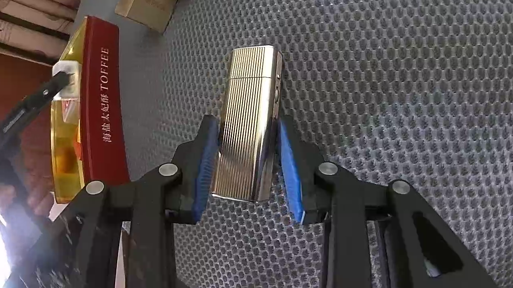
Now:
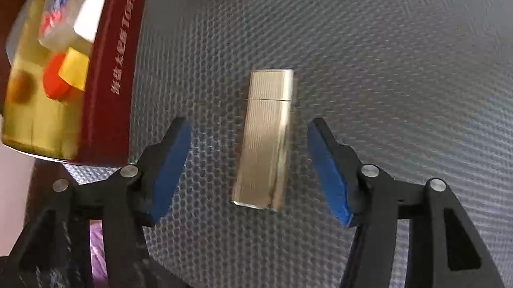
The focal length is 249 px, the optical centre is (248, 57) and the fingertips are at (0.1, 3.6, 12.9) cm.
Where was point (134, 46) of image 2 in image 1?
[117, 102]
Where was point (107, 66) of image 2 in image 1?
[95, 124]
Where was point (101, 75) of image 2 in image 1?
[91, 132]
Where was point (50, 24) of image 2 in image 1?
[67, 106]
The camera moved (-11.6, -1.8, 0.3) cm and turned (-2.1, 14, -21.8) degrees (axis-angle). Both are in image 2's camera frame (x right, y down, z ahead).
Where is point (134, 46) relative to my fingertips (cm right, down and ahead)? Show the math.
In image 1: (117, 102)
Lens distortion: too large to triangulate
Depth by eye ~ 21.4 cm
Right of the camera ~ -10.6 cm
Down from the camera ~ -1.0 cm
Offset = (right, down, depth) - fingertips = (-10.6, -1.0, 21.4) - (0.1, 3.6, 12.9) = (-10.7, -4.6, 8.5) cm
Is that point where the fingertips would close? no
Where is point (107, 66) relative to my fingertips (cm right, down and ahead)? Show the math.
In image 1: (95, 124)
Lens distortion: too large to triangulate
Depth by eye ~ 17.4 cm
Right of the camera ~ -11.1 cm
Down from the camera ~ 0.7 cm
Offset = (right, down, depth) - fingertips = (-11.1, 0.7, 17.4) - (0.1, 3.6, 12.9) = (-11.2, -2.9, 4.5) cm
Is that point where the fingertips would close? no
